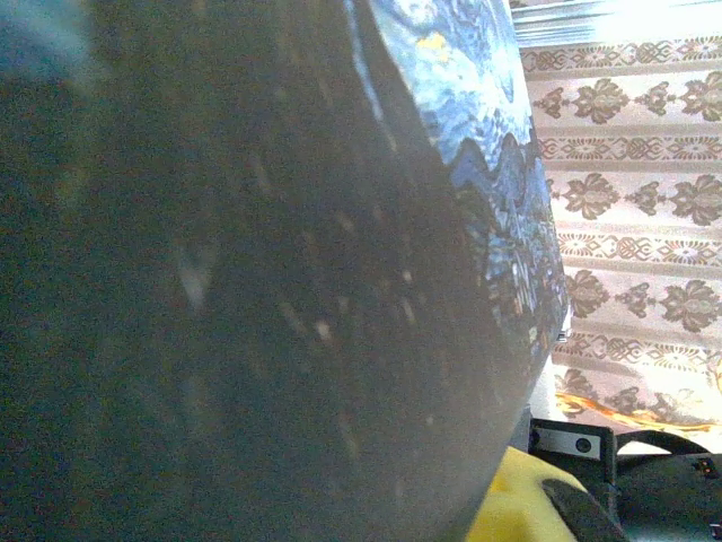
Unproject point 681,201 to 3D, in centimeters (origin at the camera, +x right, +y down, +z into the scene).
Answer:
(43.0, -9.5, 58.9)

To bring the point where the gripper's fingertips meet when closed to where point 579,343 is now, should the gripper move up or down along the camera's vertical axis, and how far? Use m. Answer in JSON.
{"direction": "down", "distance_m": 0.067}

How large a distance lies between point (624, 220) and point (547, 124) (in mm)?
182

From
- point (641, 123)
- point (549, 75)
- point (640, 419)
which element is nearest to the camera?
point (640, 419)

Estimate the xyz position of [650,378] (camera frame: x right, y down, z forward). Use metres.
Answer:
(0.382, 0.143, 0.582)

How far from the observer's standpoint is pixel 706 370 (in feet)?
1.841

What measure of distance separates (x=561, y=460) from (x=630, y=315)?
1.661 feet

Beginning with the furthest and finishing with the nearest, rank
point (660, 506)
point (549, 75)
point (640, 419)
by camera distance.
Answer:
point (549, 75) > point (640, 419) > point (660, 506)

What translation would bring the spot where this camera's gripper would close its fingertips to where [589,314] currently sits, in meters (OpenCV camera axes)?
(0.315, 0.026, 0.523)

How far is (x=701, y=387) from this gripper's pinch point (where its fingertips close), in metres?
0.647

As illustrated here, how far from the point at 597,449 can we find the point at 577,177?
554 millimetres

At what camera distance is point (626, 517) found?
0.205m

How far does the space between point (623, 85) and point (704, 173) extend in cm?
16.7

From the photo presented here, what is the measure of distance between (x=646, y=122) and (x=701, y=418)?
1.323 ft

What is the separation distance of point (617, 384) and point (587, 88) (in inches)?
16.89

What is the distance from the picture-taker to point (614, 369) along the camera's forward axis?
59.8 centimetres

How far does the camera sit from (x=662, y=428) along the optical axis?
0.556 meters

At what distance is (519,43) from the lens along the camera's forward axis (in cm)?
68.2

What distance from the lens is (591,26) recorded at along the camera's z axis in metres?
0.635

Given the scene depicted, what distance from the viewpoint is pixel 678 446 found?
0.721ft

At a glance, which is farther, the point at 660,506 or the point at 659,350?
the point at 659,350

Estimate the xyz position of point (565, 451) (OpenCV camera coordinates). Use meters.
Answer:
(0.083, 0.074, 0.180)

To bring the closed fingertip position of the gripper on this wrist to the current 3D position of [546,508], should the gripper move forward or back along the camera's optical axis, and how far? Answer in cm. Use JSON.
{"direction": "back", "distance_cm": 3.7}

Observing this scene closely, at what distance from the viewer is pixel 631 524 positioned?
8.00 inches

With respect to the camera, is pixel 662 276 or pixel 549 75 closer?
pixel 662 276

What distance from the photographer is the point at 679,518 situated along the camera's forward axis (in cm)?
19.6

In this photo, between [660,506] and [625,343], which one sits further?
[625,343]
